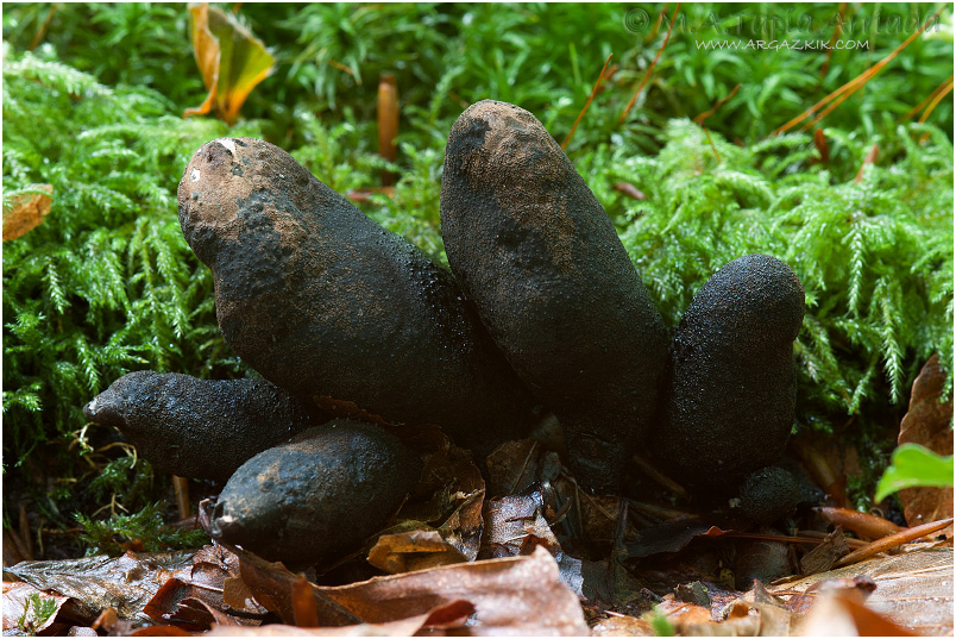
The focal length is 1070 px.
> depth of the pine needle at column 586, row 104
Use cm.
Around 20.0 cm.
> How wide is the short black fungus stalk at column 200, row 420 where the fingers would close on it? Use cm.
Looks like 1.4 cm.
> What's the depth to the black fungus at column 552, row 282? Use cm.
The depth is 13.6 cm.
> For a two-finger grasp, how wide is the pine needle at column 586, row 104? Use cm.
It measures about 0.1 cm.
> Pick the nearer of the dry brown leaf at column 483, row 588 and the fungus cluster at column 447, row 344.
Going with the dry brown leaf.
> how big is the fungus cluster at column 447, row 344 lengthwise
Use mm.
Somewhere around 95 mm.
